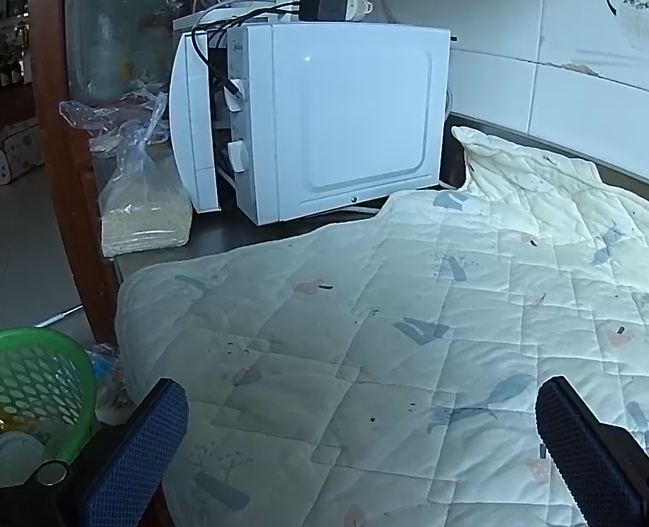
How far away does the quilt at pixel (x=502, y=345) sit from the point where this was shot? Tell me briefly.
Approximately 35.0 centimeters.

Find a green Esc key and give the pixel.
I don't see any green Esc key in this image.

